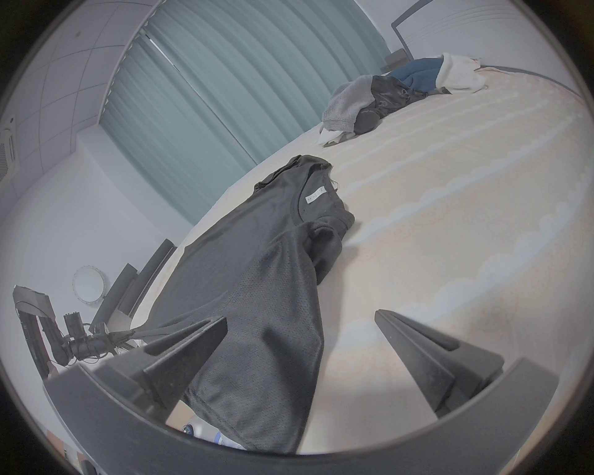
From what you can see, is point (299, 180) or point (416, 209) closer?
point (416, 209)

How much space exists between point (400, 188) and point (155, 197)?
279.9cm

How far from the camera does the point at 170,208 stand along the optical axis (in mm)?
2009

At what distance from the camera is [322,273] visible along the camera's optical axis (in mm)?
122

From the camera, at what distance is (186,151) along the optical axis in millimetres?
1496

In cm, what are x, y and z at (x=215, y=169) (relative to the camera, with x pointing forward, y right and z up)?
(167.3, -95.5, 80.4)

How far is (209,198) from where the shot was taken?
1974mm

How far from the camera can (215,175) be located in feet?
5.68

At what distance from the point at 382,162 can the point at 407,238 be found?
13.6 centimetres

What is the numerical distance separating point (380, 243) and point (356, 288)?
40mm

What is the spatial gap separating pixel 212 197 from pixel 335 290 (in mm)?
2260

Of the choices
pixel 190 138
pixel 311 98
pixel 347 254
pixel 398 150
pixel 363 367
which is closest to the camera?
pixel 363 367

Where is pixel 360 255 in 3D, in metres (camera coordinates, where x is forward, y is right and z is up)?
(0.118, 0.049, -0.013)

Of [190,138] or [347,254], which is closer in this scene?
[347,254]

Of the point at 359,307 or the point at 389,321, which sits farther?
the point at 359,307

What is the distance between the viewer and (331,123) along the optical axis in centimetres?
32.2

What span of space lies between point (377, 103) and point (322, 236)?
431mm

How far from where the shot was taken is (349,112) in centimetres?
28.9

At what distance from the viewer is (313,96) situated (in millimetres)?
1105

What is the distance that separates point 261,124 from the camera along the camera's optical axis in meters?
1.31

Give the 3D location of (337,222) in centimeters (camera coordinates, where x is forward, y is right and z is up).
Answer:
(13.7, 3.6, 1.3)

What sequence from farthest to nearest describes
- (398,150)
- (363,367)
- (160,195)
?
1. (160,195)
2. (398,150)
3. (363,367)

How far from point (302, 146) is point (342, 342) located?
74.0 cm
